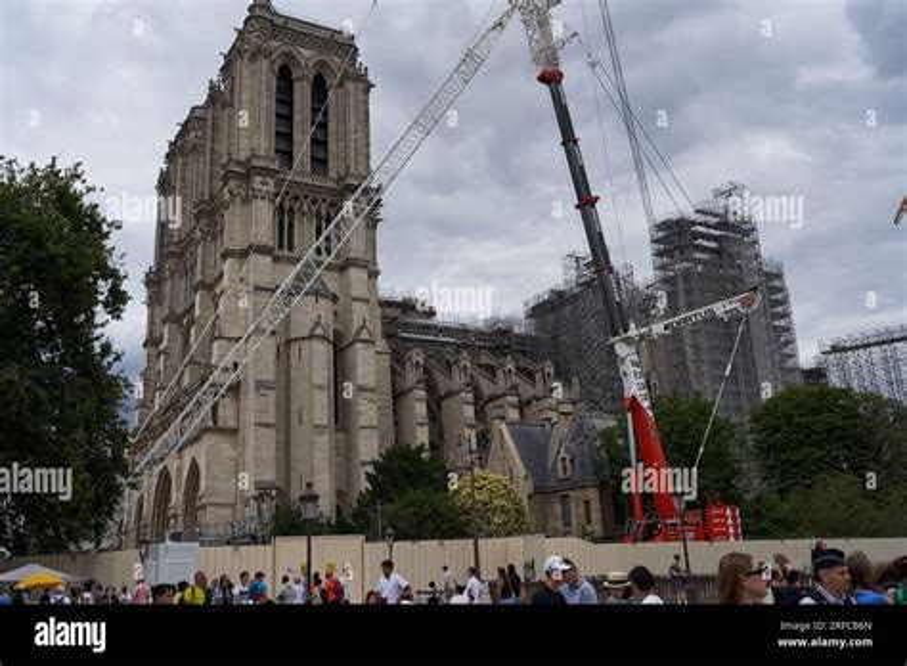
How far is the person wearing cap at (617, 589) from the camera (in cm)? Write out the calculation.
Opposite edges: (616, 570), (616, 604)
Actual size ≈ 36.5 cm
Apparent size = 604 − 570 = 34 px
Focal length ≈ 800 px
Distance from the camera = focal length × actual size ÷ apparent size = 800 × 36.5 ÷ 34 = 858.8 cm
